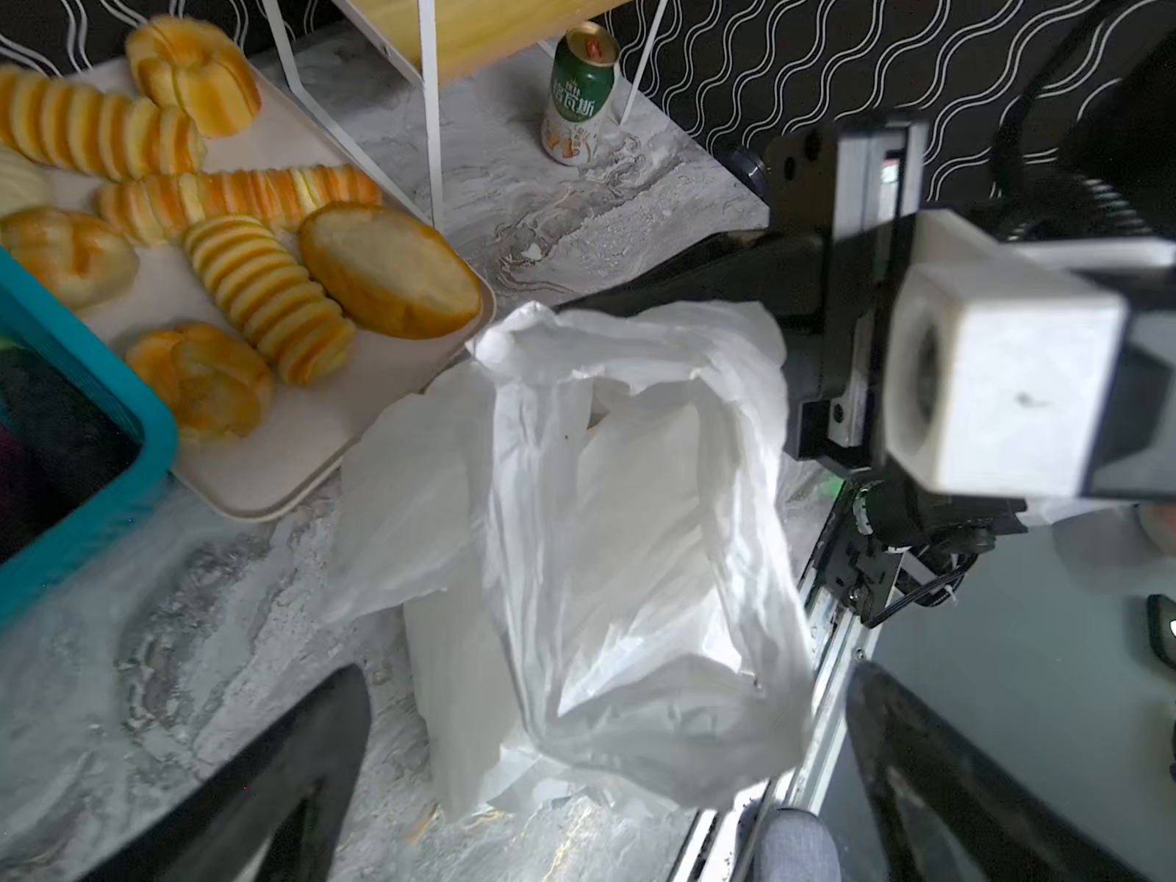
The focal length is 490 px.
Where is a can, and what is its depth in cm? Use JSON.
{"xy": [586, 53], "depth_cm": 46.4}
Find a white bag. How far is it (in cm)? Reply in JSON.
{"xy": [528, 475], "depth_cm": 12.5}
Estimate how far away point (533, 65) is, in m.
0.60
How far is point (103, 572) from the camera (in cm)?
32.2
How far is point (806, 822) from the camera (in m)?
0.37
